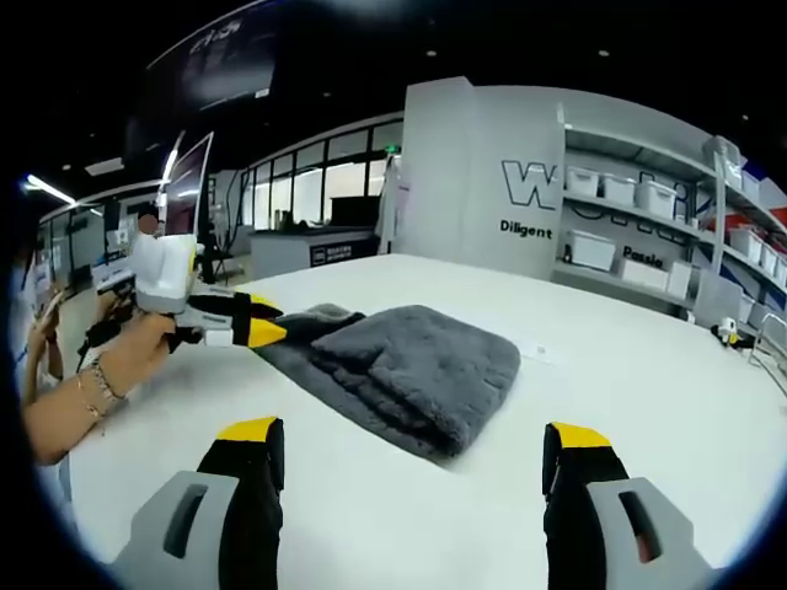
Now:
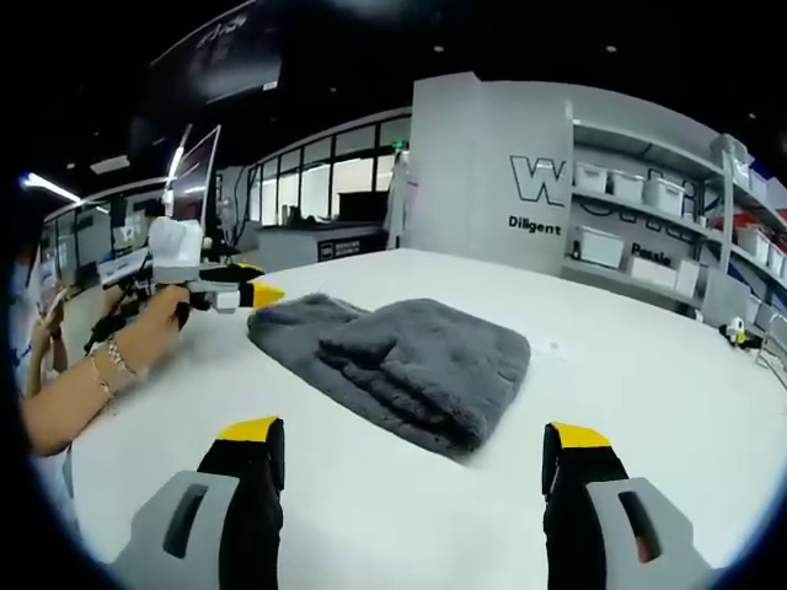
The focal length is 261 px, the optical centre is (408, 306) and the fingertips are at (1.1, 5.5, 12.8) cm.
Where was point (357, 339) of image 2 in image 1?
[348, 345]
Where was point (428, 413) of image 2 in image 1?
[411, 418]
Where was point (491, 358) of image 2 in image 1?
[478, 365]
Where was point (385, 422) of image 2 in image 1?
[371, 425]
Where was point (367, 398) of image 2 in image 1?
[355, 402]
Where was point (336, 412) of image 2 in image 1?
[328, 415]
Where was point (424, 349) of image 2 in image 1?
[412, 356]
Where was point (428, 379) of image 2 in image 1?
[411, 385]
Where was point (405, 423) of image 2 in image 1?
[389, 427]
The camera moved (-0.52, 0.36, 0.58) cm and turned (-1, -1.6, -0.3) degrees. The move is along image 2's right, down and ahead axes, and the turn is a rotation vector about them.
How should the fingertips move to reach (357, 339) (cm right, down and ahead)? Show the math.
Same point in image 1: (348, 345)
Lens distortion: small
Corrected for the turn = (348, 345) rotated by (1, 1.6, 0.3) degrees = (356, 340)
Shift in x = 356 - 357 = -1 px, too small to triangulate
Depth by eye ≈ 25.5 cm
Right of the camera = (x - centre x) × depth / focal length = (357 - 408) × 25.5 / 261 = -5.0 cm
Down from the camera = (y - centre y) × depth / focal length = (339 - 306) × 25.5 / 261 = 3.2 cm
Offset = (right, down, depth) - fingertips = (-5.0, 3.2, 25.5) - (1.1, 5.5, 12.8) = (-6.1, -2.3, 12.7) cm
Between the fingers? no
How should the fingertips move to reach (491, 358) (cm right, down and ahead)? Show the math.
Same point in image 1: (478, 365)
Lens distortion: small
Corrected for the turn = (478, 365) rotated by (1, 1.6, 0.3) degrees = (485, 361)
Shift in x = 485 - 491 = -6 px, too small to triangulate
Depth by eye ≈ 25.7 cm
Right of the camera ≈ 8.6 cm
Down from the camera ≈ 5.4 cm
Offset = (right, down, depth) - fingertips = (8.6, 5.4, 25.7) - (1.1, 5.5, 12.8) = (7.5, -0.1, 12.9) cm
Between the fingers? no
